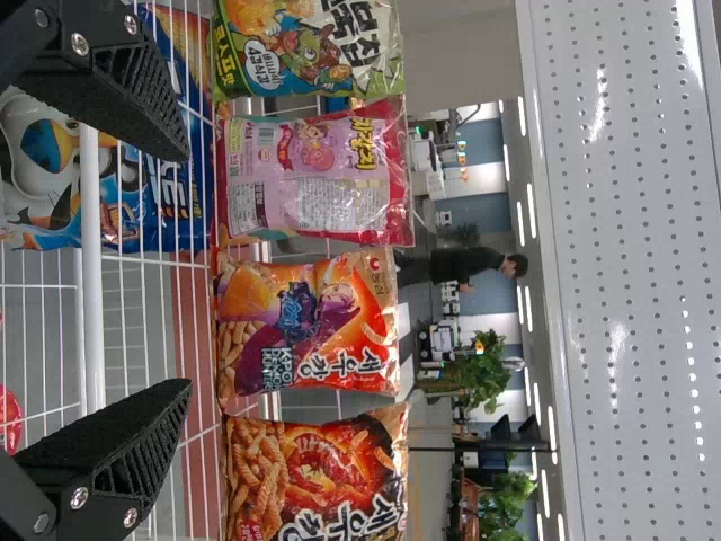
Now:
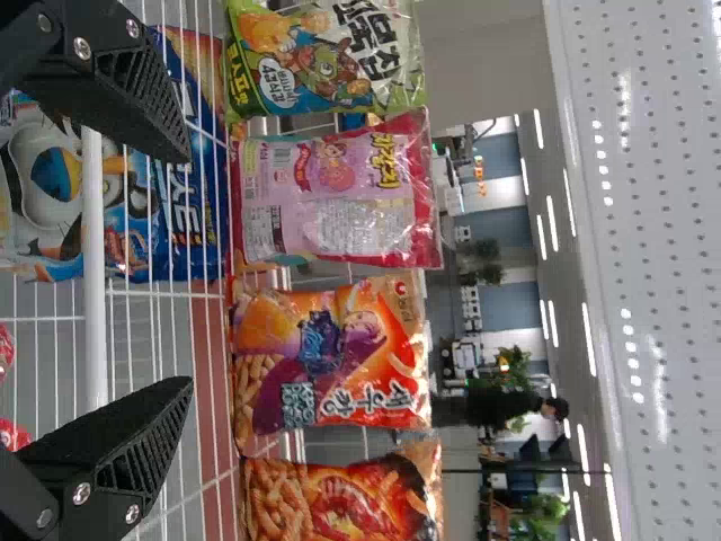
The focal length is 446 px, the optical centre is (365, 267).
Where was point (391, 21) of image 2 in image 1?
[373, 10]
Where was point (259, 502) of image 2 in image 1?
[240, 455]
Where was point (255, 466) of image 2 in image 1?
[236, 423]
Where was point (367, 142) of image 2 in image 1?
[347, 125]
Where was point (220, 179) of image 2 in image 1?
[206, 157]
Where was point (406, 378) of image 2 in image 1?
[377, 345]
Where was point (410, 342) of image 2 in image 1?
[382, 313]
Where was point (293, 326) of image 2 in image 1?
[273, 295]
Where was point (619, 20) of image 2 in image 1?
[583, 20]
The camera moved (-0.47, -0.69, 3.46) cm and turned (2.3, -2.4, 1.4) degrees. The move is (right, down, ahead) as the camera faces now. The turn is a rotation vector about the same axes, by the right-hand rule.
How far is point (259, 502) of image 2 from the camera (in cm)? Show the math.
Same point in image 1: (240, 455)
Lens distortion: small
Without the rotation = (240, 455) rotated by (-2.3, 2.4, -1.4) degrees = (263, 477)
Disparity in y = 477 - 502 = -25 px
Pixels from centre = 477 - 267 = 210 px
Depth = (focal length · move down - pixels from centre · move ahead) / disparity = (446 · (-0.69) - 210 · 3.46) / (-25) = (-307.74 - 726.6) / (-25) = -1034.34 / (-25) = 41.4 cm
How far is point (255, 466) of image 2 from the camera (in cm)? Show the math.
Same point in image 1: (236, 423)
Lens distortion: small
Without the rotation = (236, 423) rotated by (-2.3, 2.4, -1.4) degrees = (258, 444)
Disparity in y = 444 - 466 = -22 px
Pixels from centre = 444 - 267 = 177 px
Depth = (focal length · move down - pixels from centre · move ahead) / disparity = (446 · (-0.69) - 177 · 3.46) / (-22) = (-307.74 - 612.42) / (-22) = -920.16 / (-22) = 41.8 cm
